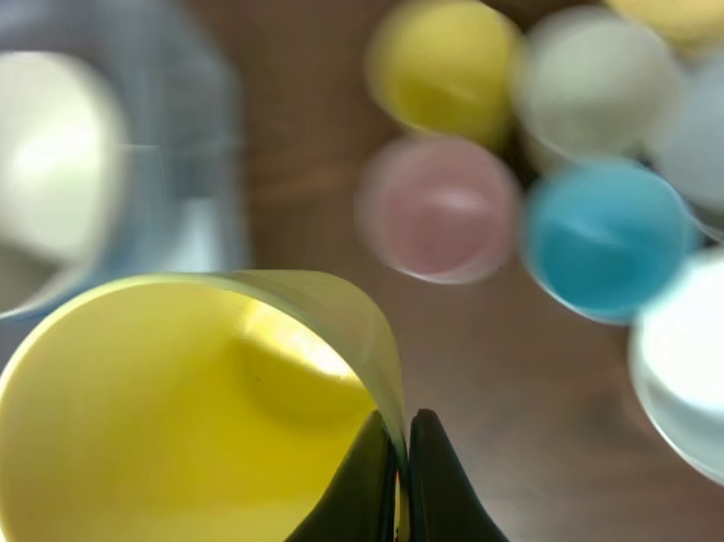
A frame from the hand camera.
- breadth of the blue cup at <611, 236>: 0.076 m
